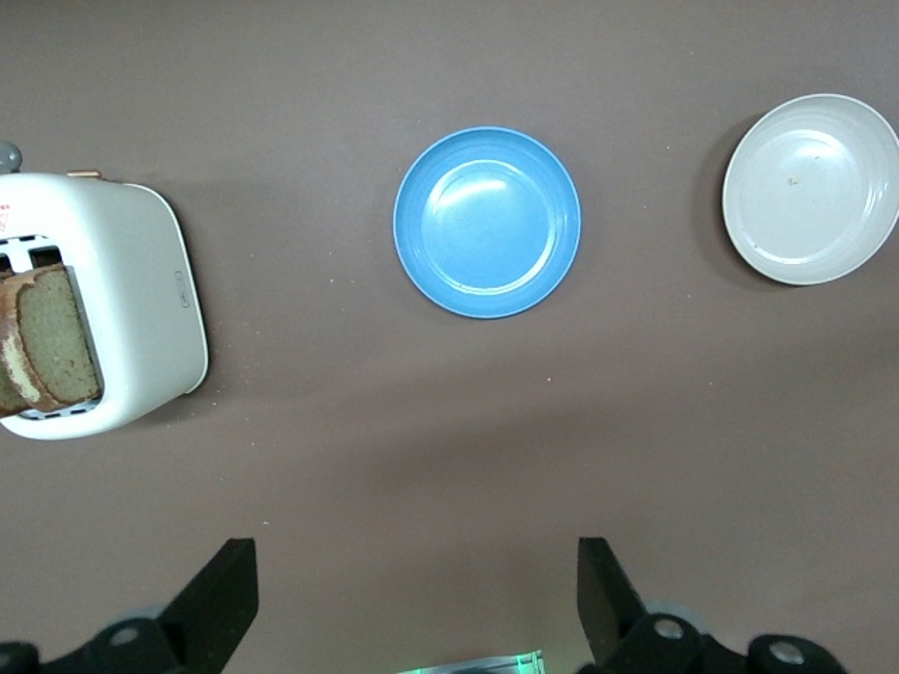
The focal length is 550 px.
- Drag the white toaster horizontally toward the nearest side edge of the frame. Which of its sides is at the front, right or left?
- left
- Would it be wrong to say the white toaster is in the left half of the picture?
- no
